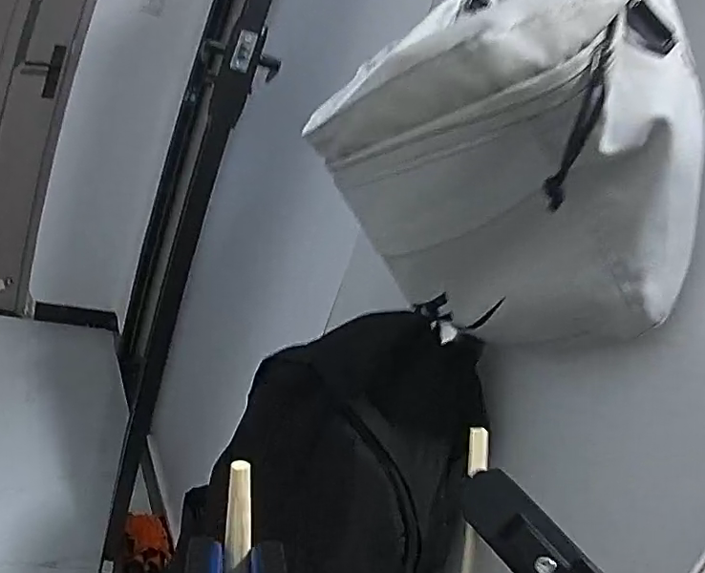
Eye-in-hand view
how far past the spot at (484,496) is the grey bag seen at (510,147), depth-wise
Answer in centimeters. 9.8 centimeters farther.
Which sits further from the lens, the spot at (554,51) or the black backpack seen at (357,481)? The black backpack seen at (357,481) is the more distant one.
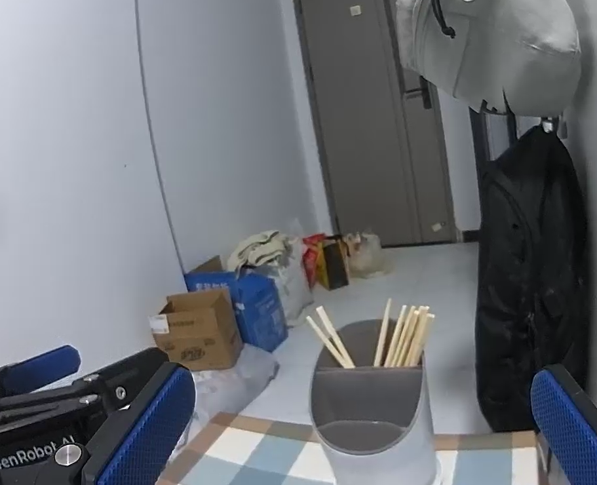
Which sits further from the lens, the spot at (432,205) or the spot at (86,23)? The spot at (432,205) is the more distant one.
